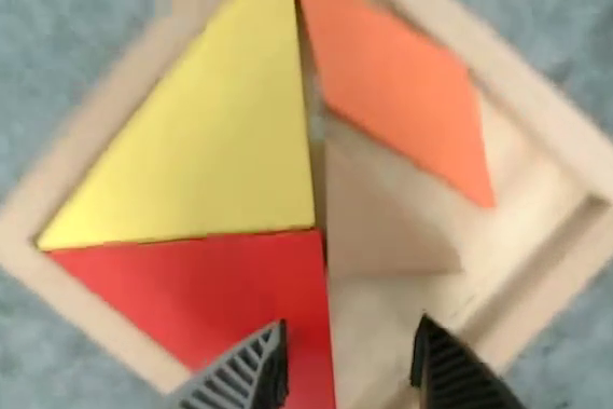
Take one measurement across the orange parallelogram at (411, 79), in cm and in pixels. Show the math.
True span ≈ 2.5 cm
Opposite edges: (375, 138), (435, 43)
Span in the image = sqrt((435 - 375)^2 + (138 - 43)^2) = 112 px
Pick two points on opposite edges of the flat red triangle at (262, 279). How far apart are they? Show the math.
True span ≈ 4.7 cm
Opposite edges: (191, 369), (301, 231)
Span in the image = sqrt((301 - 191)^2 + (369 - 231)^2) = 176 px
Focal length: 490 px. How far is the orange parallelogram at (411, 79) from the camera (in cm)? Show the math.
Depth = focal length * true span / span in the image = 490 * 2.5 / 112 = 10.9 cm
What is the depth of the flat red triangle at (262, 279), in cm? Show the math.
Depth = focal length * true span / span in the image = 490 * 4.7 / 176 = 13.1 cm
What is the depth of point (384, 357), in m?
0.133
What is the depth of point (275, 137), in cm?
11.7
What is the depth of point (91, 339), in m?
0.138
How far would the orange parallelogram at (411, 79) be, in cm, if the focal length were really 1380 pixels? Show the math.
Depth = focal length * true span / span in the image = 1380 * 2.5 / 112 = 30.8 cm
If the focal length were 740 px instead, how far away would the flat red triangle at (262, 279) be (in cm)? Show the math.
Depth = focal length * true span / span in the image = 740 * 4.7 / 176 = 19.8 cm
